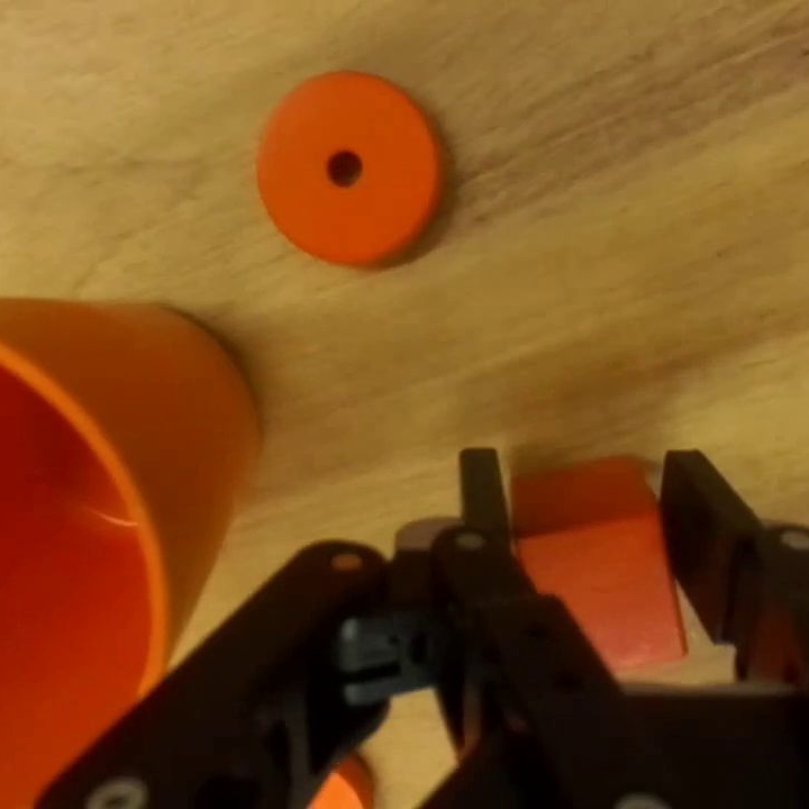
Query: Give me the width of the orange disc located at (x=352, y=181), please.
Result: 3.6 cm
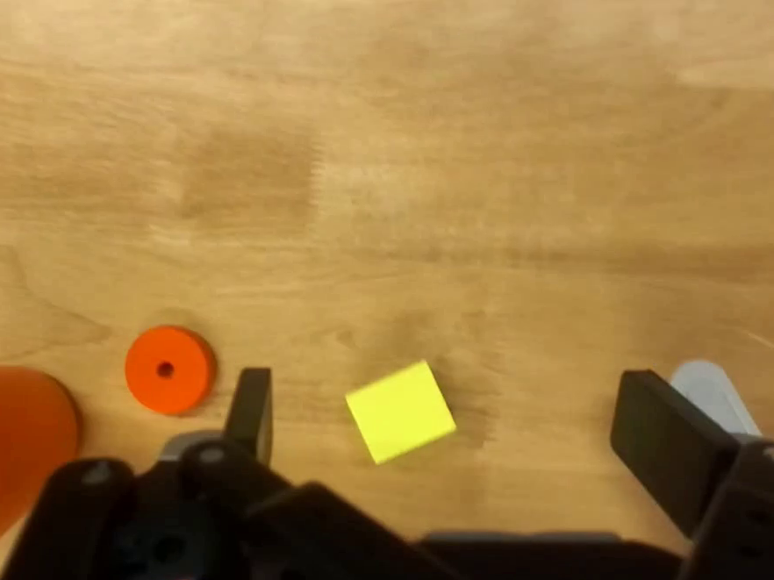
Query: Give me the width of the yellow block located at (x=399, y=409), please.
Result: 3.4 cm
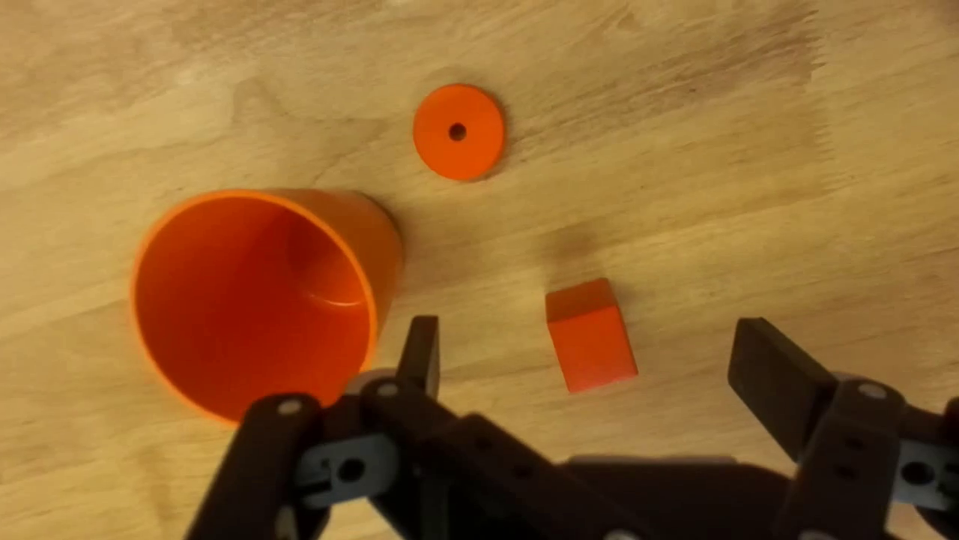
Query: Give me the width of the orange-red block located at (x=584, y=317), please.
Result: 2.7 cm
